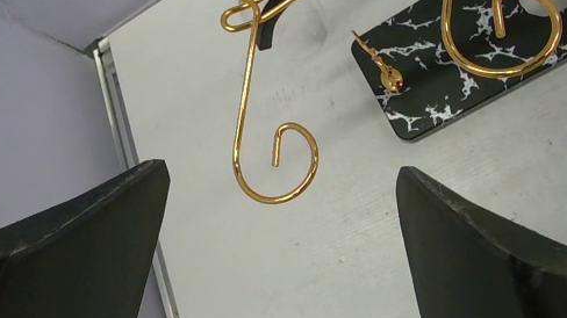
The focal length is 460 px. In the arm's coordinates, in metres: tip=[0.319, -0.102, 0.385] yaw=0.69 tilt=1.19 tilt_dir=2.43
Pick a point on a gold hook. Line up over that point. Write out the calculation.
Gold hook: pixel (249, 2)
Going straight down, the gripper lands at: (425, 230)
Error right in the picture ≈ -0.076 m
Error up in the picture ≈ 0.140 m
Picture right, in the arm's axes = (cos(yaw), sin(yaw)) = (cos(0.69), sin(0.69)) = (0.771, 0.637)
Picture up, in the arm's axes = (-sin(yaw), cos(yaw)) = (-0.637, 0.771)
Move = error right * picture right + error up * picture up = -0.076 * (0.771, 0.637) + 0.140 * (-0.637, 0.771) = (-0.148, 0.060) m
Target = tip + move = (0.319, -0.102) + (-0.148, 0.060) = (0.171, -0.042) m
Length of the move = sqrt((-0.148)^2 + 0.060^2) = 0.160 m
Lined up already (within 0.02 m)? 0.160 >= 0.02, so no
